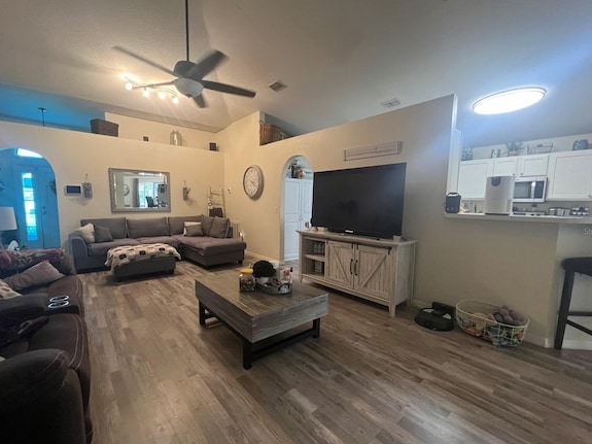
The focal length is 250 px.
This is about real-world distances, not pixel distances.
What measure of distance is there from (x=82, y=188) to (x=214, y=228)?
262 centimetres

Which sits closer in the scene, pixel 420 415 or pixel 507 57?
pixel 420 415

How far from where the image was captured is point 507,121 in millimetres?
4166

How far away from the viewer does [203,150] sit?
20.6 feet

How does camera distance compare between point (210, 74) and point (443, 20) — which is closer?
point (443, 20)

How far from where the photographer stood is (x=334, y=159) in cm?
393

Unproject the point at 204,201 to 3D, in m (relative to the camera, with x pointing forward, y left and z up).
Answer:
(6.44, 2.40, 0.53)

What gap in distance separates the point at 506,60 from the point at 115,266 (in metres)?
5.77

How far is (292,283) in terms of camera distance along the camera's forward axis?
7.65 feet

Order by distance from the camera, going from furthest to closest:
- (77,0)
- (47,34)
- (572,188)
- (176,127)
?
(176,127), (572,188), (47,34), (77,0)

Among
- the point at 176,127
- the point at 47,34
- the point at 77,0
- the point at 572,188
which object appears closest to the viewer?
the point at 77,0

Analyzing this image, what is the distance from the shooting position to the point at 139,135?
5783 millimetres

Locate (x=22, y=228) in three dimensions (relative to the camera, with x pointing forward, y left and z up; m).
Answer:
(5.47, 6.16, -0.15)

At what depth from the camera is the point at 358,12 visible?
99.4 inches

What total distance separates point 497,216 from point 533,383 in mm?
1388

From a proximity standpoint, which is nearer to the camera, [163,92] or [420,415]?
[420,415]

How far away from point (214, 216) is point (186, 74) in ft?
12.3

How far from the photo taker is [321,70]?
3.53 m

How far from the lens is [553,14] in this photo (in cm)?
232

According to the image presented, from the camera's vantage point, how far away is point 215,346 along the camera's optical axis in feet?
6.96

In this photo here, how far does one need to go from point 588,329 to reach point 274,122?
5.56 metres

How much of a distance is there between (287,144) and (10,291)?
4042 mm

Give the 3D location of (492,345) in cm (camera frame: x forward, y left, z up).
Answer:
(222, -179, -113)
